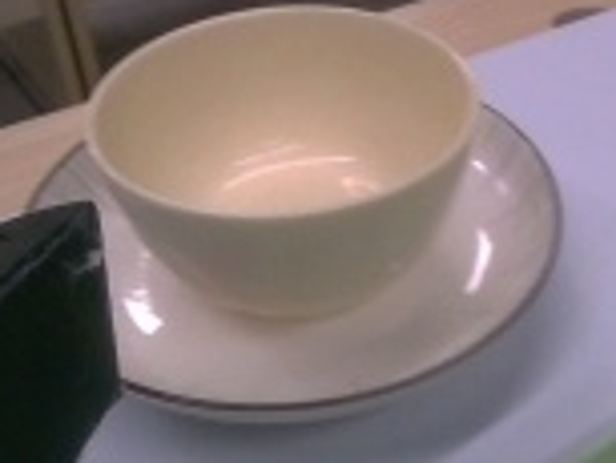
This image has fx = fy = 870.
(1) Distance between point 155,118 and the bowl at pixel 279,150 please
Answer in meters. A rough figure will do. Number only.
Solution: 0.06
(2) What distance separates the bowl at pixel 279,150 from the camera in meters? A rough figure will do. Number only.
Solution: 0.34
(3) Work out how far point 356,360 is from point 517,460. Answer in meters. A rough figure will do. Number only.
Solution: 0.06
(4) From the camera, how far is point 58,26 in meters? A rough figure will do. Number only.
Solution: 1.41
